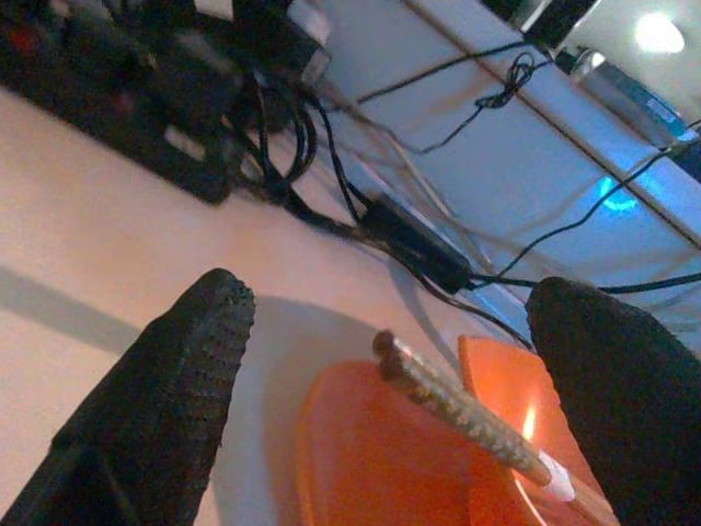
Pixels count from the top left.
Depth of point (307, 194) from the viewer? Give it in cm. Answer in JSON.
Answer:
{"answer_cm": 38.8}
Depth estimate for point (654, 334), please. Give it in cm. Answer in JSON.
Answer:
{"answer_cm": 7.2}
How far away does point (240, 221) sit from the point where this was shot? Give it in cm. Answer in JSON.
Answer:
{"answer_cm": 28.6}
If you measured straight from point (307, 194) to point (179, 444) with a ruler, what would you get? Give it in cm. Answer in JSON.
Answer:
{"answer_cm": 33.6}
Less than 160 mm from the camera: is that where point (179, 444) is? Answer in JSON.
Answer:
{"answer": true}
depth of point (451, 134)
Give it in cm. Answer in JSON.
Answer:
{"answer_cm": 47.2}
